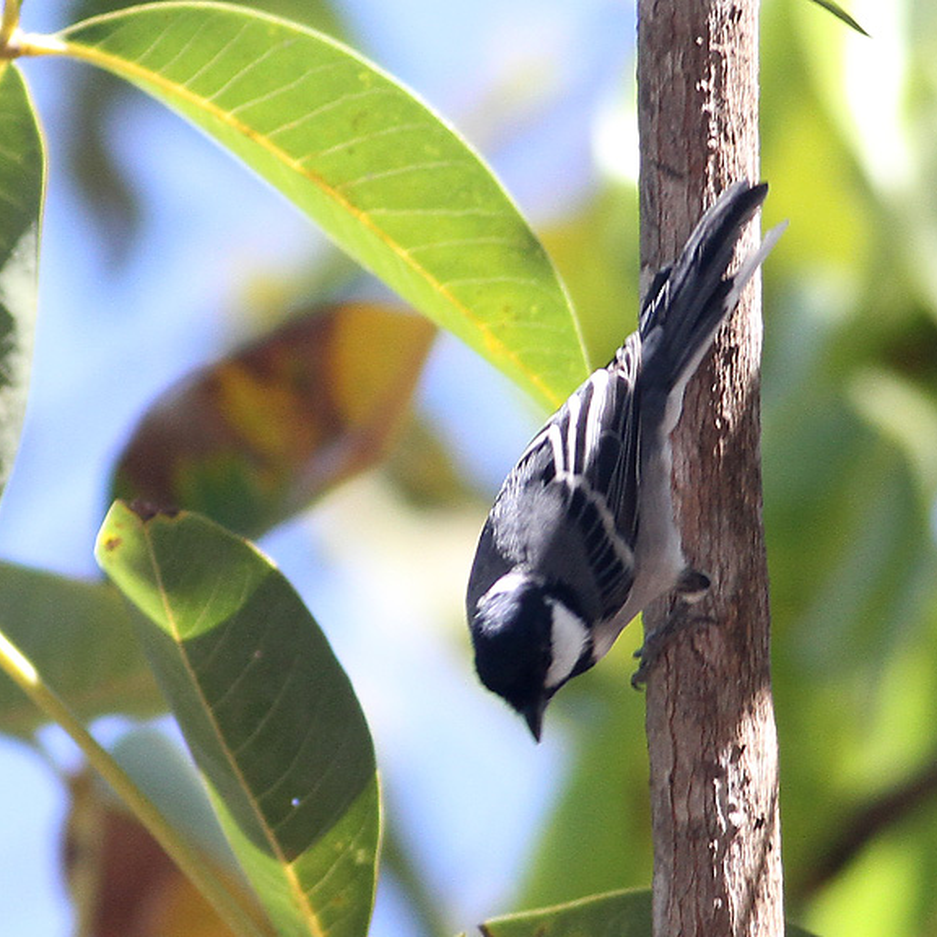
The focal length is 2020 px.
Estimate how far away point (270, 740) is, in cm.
32.3
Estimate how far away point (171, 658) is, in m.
0.322
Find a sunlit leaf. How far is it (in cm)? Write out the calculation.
Location: (278, 417)
Edges: (129, 498), (431, 335)
Apparent size = sqrt((431 - 129)^2 + (498 - 335)^2) = 343 px
Physical size: about 7.0 cm
Depth = focal length * physical size / apparent size = 2020 * 7.0 / 343 = 41.2 cm
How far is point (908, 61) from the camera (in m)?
0.442
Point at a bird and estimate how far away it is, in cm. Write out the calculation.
Location: (602, 483)
Edges: (505, 698), (744, 186)
Apparent size = sqrt((744 - 505)^2 + (698 - 186)^2) = 565 px
Physical size: about 12.9 cm
Depth = focal length * physical size / apparent size = 2020 * 12.9 / 565 = 46.1 cm
